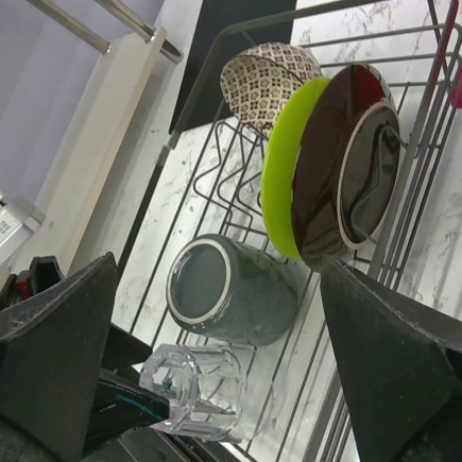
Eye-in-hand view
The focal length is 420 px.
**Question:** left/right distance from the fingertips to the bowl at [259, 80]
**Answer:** It's 4 centimeters to the right.

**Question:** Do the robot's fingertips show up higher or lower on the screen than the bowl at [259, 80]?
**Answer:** The robot's fingertips are lower in the shot.

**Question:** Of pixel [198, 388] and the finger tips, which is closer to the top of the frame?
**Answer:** The finger tips are closer to the top edge than pixel [198, 388].

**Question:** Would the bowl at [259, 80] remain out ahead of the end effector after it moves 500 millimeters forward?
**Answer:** No.

